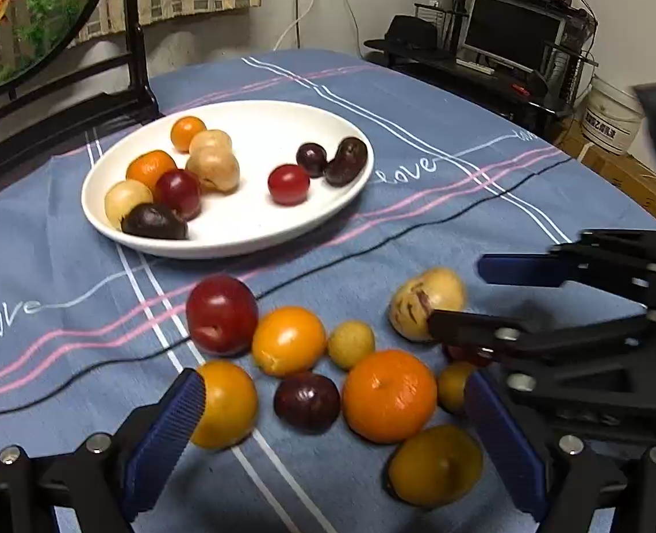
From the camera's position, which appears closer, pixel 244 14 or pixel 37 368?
pixel 37 368

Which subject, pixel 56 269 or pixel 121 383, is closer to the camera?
pixel 121 383

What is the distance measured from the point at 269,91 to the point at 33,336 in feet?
1.379

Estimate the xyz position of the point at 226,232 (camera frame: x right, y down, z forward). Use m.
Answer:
(-0.074, -0.025, 0.248)

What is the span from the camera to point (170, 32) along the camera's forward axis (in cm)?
81.6

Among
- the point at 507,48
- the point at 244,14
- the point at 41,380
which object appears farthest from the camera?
the point at 507,48

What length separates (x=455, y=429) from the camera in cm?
13.4

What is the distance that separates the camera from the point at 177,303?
0.672 ft

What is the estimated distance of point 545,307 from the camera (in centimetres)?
21.6

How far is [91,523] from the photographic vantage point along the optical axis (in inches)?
1.66

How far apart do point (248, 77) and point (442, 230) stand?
0.407 m

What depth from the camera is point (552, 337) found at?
0.352ft

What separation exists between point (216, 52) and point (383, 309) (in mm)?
1102

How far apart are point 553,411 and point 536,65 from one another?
1530 mm

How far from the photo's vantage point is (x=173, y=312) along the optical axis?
0.200 m

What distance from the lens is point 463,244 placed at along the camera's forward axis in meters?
0.256

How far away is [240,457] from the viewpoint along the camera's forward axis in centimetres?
14.9

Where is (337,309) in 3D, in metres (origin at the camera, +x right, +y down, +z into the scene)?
(0.006, 0.026, 0.214)

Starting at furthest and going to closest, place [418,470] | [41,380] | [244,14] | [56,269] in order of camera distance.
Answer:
1. [244,14]
2. [56,269]
3. [41,380]
4. [418,470]

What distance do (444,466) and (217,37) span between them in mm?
1207

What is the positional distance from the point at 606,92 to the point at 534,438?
141.6cm

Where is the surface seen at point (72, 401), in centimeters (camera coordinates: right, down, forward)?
(-14.5, 7.5, 15.1)

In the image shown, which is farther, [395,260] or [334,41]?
[334,41]
